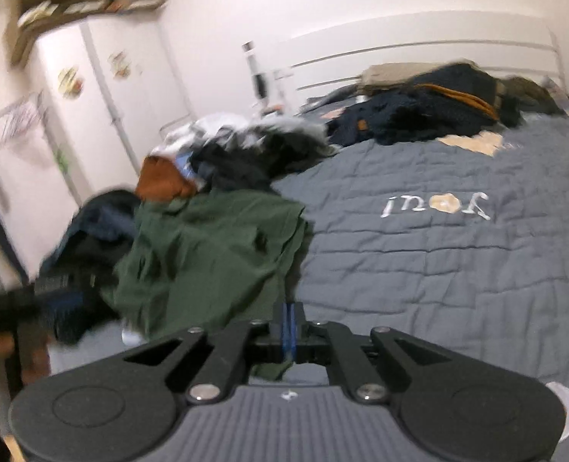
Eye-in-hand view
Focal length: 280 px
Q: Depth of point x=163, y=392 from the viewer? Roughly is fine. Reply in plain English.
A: The range from the camera to point x=163, y=392 is 5 cm.
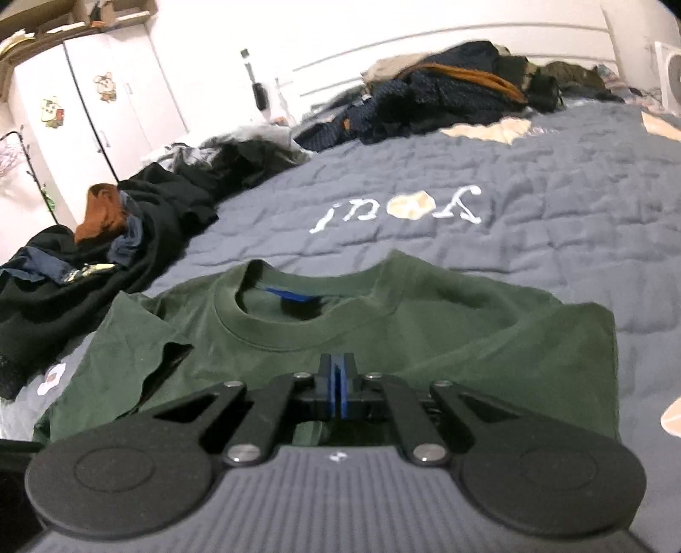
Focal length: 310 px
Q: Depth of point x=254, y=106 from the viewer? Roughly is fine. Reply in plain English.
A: The range from the camera to point x=254, y=106 is 177 cm.
